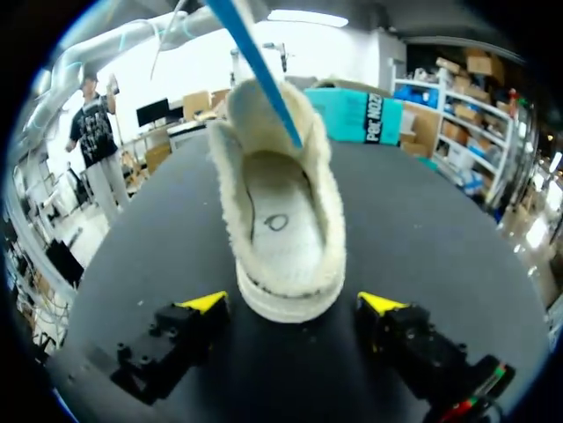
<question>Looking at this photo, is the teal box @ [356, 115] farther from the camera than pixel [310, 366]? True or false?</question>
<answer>True.</answer>
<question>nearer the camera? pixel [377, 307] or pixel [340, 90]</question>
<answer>pixel [377, 307]</answer>
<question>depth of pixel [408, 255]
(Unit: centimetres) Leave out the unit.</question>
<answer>15.5</answer>
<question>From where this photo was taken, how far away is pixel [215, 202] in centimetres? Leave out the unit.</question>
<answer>22.4</answer>
